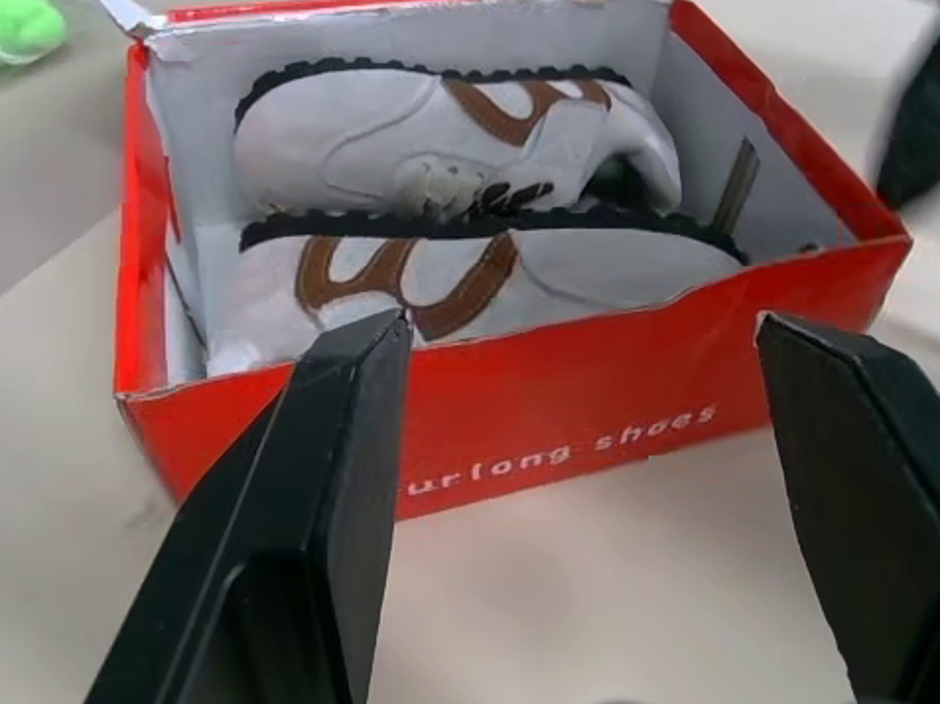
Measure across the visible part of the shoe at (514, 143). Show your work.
True size ≈ 15.2 cm
Edge pixels: (237, 134), (674, 149)
Size in the image = √((674 - 237)² + (149 - 134)²) = 437 px
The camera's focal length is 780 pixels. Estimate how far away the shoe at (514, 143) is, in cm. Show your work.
Depth = focal length · true size / size in the image = 780 · 15.2 / 437 = 27.1 cm
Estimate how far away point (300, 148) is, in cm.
25.4
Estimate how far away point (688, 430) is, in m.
0.235
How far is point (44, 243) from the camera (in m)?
0.290
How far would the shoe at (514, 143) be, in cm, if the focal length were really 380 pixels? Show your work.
Depth = focal length · true size / size in the image = 380 · 15.2 / 437 = 13.2 cm
